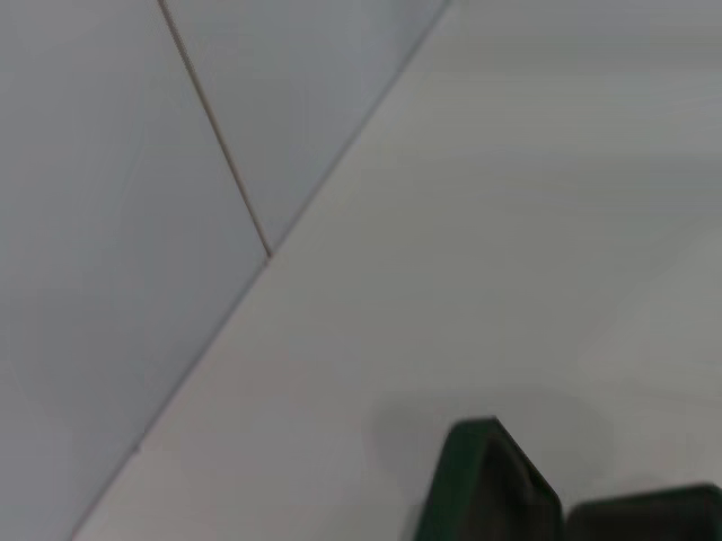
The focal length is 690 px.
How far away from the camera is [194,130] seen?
1.117 feet

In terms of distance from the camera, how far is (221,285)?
376mm

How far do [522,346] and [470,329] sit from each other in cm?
2.7

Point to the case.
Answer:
(480,486)

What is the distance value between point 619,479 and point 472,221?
17.4cm

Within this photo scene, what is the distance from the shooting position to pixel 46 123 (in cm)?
26.5

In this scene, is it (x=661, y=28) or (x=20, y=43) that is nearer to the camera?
(x=20, y=43)

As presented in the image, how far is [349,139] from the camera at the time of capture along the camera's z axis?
1.583ft

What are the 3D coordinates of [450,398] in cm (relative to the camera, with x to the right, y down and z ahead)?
(4.5, 5.8, 31.8)

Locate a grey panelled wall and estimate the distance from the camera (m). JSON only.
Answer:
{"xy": [137, 169], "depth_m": 0.310}

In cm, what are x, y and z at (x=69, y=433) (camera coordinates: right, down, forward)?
(-12.2, 6.9, 29.7)

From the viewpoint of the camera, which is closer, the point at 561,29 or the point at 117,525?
the point at 117,525

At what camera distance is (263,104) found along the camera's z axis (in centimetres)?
38.8

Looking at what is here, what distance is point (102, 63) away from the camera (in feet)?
0.934

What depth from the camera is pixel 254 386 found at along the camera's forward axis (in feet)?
1.145

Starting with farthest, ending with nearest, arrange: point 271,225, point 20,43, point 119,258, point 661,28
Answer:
point 661,28
point 271,225
point 119,258
point 20,43

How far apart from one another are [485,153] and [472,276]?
0.367ft

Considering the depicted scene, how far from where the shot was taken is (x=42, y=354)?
0.916 feet

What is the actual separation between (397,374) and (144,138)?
0.161 metres
